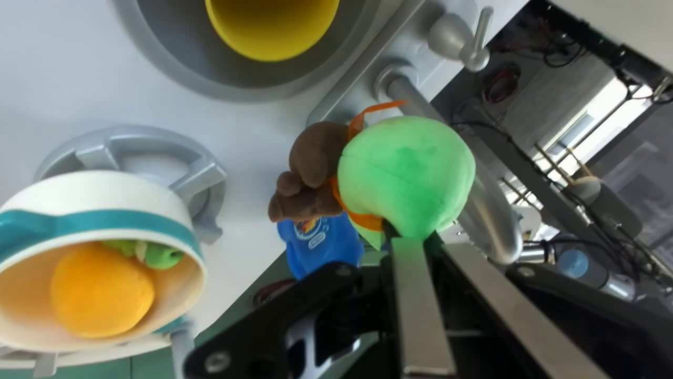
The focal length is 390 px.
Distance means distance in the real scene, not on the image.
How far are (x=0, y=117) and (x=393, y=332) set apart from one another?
0.26 meters

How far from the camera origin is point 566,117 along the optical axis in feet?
9.65

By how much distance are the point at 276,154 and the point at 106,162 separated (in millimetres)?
127

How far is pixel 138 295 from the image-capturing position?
26.3 centimetres

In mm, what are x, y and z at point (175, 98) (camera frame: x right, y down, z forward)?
(-108, -62, 257)

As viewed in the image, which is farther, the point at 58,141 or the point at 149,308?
the point at 149,308

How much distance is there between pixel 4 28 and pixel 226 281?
0.32 m

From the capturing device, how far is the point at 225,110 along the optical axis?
10.95 inches

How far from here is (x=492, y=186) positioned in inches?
9.08

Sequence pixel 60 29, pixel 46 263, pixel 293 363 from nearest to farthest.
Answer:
pixel 293 363, pixel 60 29, pixel 46 263

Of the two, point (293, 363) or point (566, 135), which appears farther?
point (566, 135)

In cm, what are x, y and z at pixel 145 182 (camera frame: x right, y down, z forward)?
(-12.5, -0.6, 25.0)

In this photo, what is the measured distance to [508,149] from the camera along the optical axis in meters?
1.96

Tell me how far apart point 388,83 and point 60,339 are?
0.939ft

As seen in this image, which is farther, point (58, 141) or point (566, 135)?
point (566, 135)

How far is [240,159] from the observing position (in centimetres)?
31.6

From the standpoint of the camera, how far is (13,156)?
242 mm

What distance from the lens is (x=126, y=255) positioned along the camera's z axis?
0.26m

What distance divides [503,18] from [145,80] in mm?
278

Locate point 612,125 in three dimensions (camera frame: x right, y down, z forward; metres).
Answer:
(2.341, -0.566, 3.293)

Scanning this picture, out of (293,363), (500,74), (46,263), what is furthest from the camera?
(500,74)

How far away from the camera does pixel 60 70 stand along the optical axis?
218 mm

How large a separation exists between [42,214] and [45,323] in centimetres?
9.8
